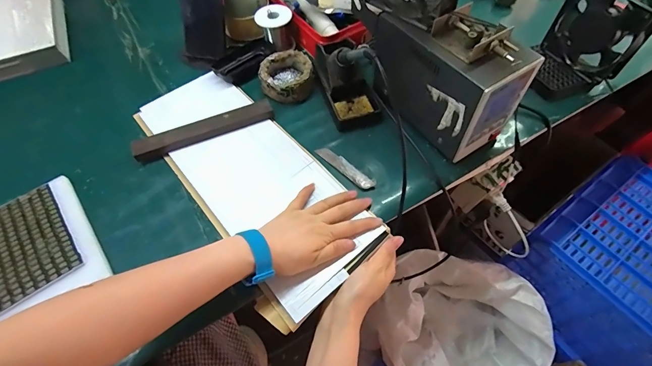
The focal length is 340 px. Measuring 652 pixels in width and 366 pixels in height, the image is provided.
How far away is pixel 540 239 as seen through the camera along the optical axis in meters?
0.754

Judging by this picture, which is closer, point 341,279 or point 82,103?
point 341,279

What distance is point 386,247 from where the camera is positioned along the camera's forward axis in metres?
0.412

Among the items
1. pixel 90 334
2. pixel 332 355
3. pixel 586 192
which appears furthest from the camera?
pixel 586 192

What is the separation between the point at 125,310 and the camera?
11.25 inches

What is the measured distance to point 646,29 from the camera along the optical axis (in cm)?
45.7

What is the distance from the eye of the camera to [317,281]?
0.390 meters

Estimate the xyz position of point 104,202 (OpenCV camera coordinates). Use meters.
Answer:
(-0.298, 0.027, 0.455)

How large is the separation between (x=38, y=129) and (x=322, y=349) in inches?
21.83

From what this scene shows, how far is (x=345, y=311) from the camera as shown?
0.375m

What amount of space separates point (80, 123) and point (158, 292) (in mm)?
399

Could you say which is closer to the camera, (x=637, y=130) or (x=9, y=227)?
(x=9, y=227)

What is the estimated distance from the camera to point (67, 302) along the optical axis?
0.272 meters

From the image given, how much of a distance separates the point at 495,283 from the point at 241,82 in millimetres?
628

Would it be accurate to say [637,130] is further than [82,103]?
Yes

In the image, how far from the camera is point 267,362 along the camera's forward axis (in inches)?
34.82

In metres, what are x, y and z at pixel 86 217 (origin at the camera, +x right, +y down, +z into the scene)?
(-0.313, 0.045, 0.443)

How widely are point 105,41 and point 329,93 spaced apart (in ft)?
1.569

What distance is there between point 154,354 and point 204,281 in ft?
0.370

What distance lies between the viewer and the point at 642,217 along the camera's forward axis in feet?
2.498

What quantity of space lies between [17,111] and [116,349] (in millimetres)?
499

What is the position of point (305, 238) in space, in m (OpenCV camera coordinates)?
(-0.024, 0.063, 0.382)

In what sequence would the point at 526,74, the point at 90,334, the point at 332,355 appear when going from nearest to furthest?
the point at 90,334 < the point at 332,355 < the point at 526,74
